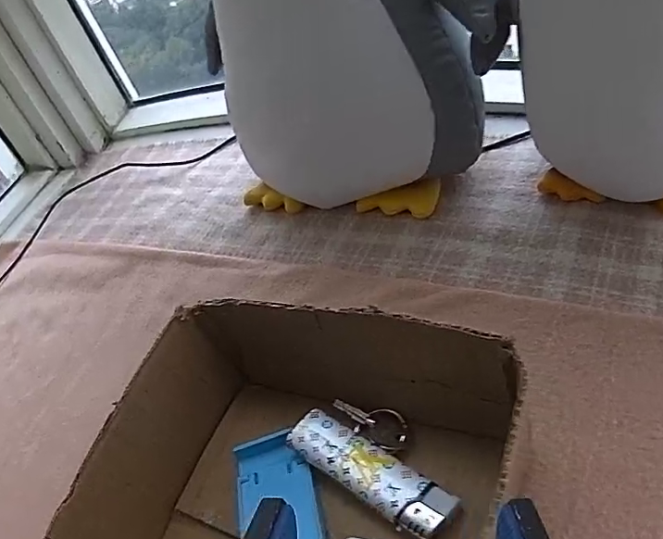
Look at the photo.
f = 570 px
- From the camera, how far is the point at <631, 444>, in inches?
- ~8.2in
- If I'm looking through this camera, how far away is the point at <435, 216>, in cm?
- ~35.8cm
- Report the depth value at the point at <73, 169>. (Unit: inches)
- ~25.8in
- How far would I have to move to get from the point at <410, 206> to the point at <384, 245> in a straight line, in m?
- ~0.032m
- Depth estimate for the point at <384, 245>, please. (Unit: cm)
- ~35.4cm
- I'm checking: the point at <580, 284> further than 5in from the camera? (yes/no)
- yes
